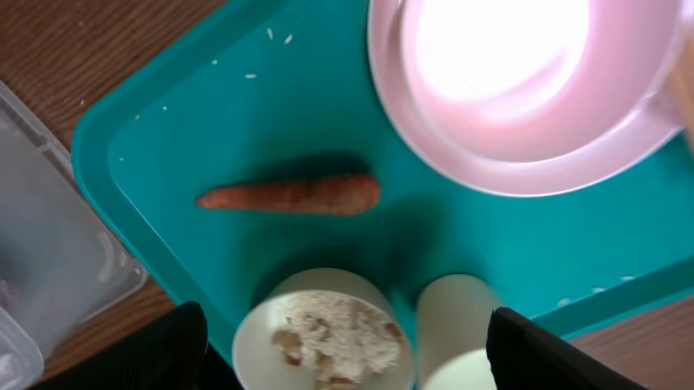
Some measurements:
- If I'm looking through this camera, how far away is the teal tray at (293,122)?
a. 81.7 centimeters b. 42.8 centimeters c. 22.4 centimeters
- c.
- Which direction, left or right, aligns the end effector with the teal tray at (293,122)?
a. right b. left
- b.
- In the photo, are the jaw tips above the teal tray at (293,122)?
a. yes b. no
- b.
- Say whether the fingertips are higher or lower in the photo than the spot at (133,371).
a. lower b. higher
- b.
